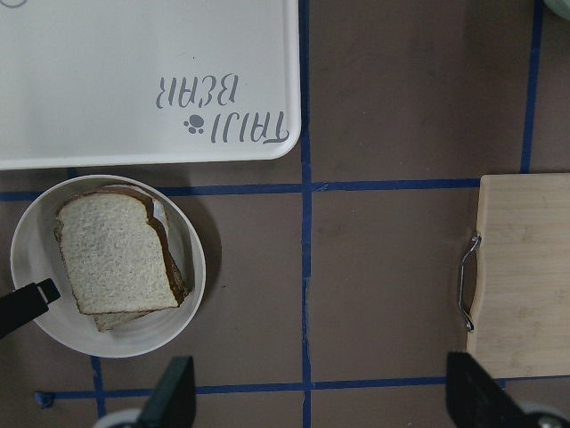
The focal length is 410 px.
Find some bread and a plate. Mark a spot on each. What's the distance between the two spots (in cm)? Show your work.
Bread: at (126, 276), depth ≈ 43.2 cm
Plate: at (36, 262), depth ≈ 44.4 cm
Gap in the image plane ≈ 10.2 cm
Depth gap = 44.4 - 43.2 = 1.2 cm
Total distance = √(gap in the image plane² + depth gap²) = √(10.2² + 1.2²) = 10.3 cm
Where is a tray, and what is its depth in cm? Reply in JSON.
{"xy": [109, 82], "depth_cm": 41.5}
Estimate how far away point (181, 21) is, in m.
0.405
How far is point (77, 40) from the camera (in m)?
0.405
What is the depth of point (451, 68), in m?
0.424
